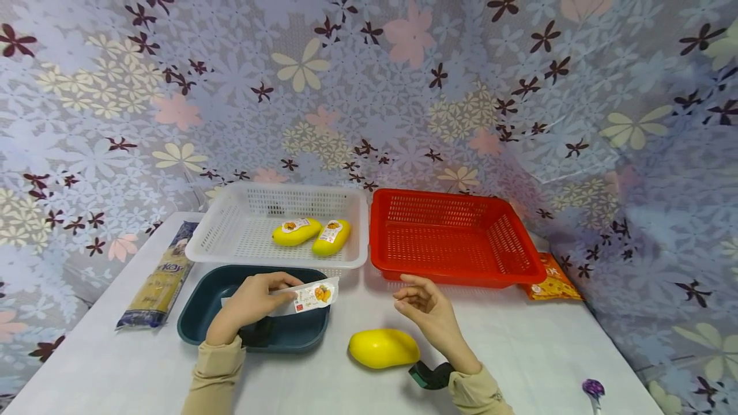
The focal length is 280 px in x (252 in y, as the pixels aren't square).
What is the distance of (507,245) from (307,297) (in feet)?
1.592

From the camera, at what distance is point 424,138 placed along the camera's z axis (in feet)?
1.864

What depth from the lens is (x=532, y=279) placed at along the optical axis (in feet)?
1.845

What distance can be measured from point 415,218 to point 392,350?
1.268ft

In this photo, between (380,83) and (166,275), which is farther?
(166,275)

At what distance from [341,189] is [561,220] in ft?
1.728

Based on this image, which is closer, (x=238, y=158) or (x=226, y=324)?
(x=226, y=324)

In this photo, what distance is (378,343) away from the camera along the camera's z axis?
459 mm

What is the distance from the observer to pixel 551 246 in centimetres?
73.1

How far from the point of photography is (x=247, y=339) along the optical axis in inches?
16.17

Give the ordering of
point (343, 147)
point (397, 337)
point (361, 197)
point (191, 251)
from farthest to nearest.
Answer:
point (361, 197)
point (343, 147)
point (191, 251)
point (397, 337)

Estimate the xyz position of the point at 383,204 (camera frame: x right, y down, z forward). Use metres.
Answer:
(0.057, -0.007, 0.703)

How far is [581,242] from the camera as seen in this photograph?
651mm

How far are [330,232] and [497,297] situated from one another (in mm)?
400

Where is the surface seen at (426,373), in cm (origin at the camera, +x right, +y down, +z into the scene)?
(9.4, 26.4, 39.7)

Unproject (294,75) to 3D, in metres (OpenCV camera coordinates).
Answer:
(-0.111, -0.246, 0.471)

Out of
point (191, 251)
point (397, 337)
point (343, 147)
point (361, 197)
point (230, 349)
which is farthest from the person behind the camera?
point (361, 197)

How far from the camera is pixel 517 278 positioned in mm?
608

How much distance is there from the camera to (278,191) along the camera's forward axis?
2.360ft

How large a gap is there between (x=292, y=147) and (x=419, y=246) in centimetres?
41.1

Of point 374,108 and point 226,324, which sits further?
point 374,108

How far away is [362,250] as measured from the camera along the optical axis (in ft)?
1.864

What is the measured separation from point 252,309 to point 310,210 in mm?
388
